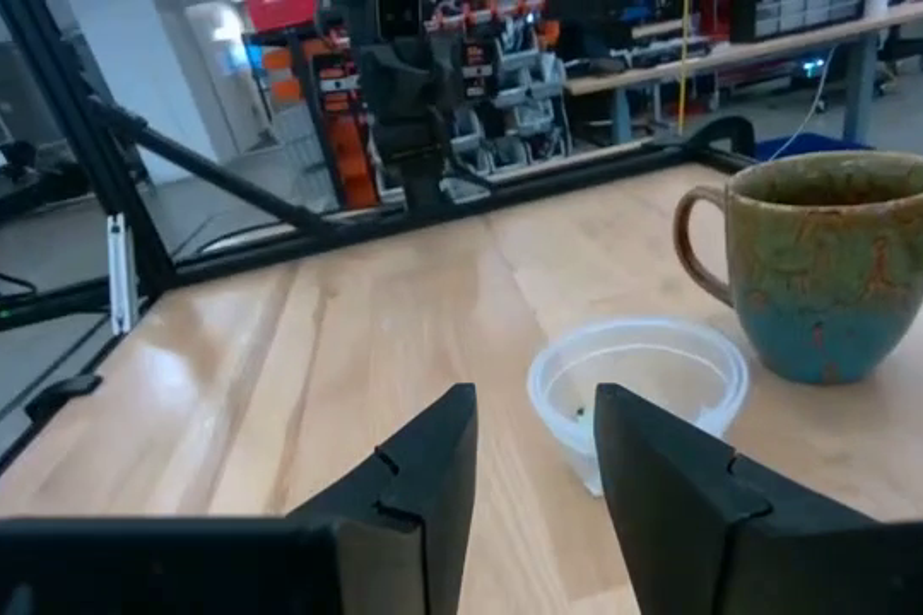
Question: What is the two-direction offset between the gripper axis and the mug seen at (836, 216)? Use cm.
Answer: 15.0 right / 0.9 up

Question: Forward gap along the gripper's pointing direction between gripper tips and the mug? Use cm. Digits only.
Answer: 15.2

